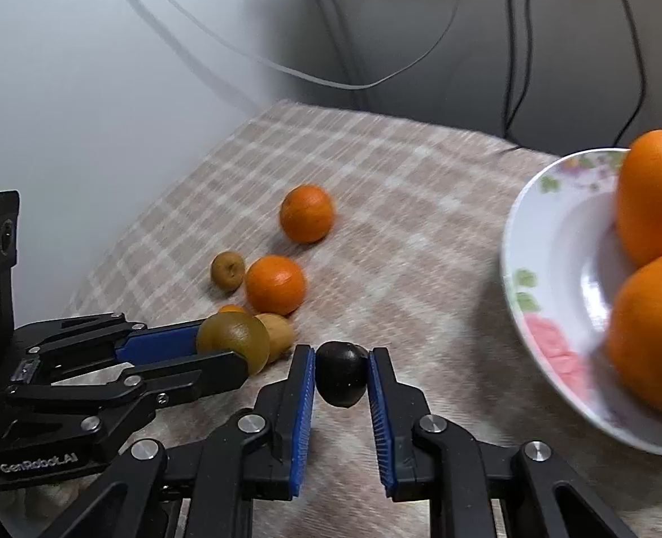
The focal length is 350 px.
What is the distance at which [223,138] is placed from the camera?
16.25 inches

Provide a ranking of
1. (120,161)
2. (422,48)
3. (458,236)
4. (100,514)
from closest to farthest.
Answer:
(100,514) → (458,236) → (120,161) → (422,48)

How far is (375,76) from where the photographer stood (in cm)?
45.3

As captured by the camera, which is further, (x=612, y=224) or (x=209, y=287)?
(x=209, y=287)

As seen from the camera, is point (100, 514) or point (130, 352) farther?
point (130, 352)

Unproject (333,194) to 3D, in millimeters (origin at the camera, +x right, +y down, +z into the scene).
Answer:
(2, -57, 262)

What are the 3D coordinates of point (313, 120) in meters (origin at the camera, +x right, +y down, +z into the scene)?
(-0.019, -0.161, 0.354)

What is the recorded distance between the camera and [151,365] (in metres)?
0.123

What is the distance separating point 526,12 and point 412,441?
0.375m

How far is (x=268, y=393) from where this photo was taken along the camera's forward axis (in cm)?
9.7

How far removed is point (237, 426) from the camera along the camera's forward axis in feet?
0.250

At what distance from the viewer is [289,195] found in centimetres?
23.1

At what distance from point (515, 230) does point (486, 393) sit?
78mm

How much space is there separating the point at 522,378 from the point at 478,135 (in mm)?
200

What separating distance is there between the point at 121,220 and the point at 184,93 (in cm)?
16.8

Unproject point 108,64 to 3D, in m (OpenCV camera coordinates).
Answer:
(-0.240, -0.220, 0.269)

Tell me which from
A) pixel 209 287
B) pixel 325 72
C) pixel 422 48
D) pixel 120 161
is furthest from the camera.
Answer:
pixel 325 72

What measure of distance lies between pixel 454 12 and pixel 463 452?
0.406 metres

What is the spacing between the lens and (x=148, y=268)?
0.290 m

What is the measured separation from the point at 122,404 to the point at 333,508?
0.324 feet

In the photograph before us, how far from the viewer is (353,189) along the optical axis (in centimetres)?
25.7

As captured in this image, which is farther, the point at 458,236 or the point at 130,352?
the point at 458,236

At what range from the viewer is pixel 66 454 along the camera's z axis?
2.90 inches
